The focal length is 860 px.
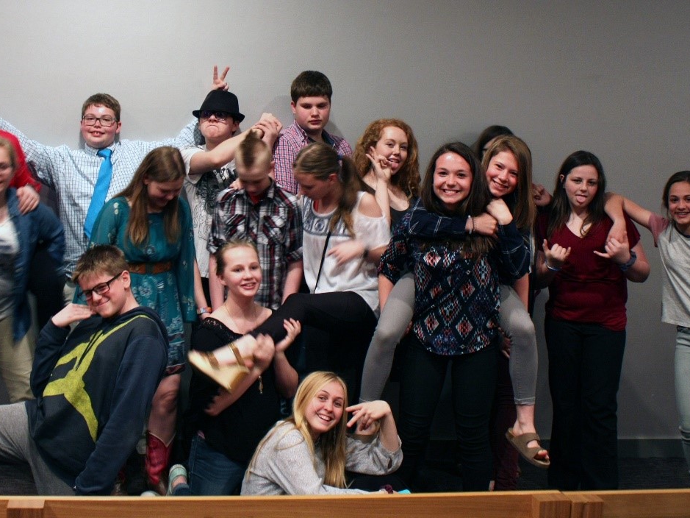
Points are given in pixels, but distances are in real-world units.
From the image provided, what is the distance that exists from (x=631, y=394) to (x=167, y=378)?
2369 millimetres

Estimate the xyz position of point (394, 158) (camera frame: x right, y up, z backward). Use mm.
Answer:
(204, 418, -3605)

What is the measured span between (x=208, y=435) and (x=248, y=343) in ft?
1.36

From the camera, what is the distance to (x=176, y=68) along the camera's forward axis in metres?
3.87

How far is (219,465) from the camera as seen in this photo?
9.87 ft

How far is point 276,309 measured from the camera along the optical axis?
10.5ft

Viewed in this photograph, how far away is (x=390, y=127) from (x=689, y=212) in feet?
4.14

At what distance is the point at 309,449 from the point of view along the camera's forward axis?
2761 millimetres

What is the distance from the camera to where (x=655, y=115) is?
423 centimetres

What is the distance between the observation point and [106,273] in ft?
8.95

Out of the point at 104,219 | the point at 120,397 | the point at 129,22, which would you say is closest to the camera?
the point at 120,397

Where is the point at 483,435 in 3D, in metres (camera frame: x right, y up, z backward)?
(0.49, -0.63, -3.12)

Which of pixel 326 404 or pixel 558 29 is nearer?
pixel 326 404

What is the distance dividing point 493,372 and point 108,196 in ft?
5.66

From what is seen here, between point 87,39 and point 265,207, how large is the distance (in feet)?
4.08

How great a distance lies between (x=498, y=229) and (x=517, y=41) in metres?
1.42

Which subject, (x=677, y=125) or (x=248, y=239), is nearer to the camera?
(x=248, y=239)

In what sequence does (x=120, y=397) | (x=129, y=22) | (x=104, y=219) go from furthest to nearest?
(x=129, y=22) → (x=104, y=219) → (x=120, y=397)

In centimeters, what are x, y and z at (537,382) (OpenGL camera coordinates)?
(95, -61, -431)

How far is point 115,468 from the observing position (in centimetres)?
256

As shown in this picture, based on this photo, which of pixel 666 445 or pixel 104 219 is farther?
pixel 666 445

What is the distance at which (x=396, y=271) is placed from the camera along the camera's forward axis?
126 inches

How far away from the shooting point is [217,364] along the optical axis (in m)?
2.85
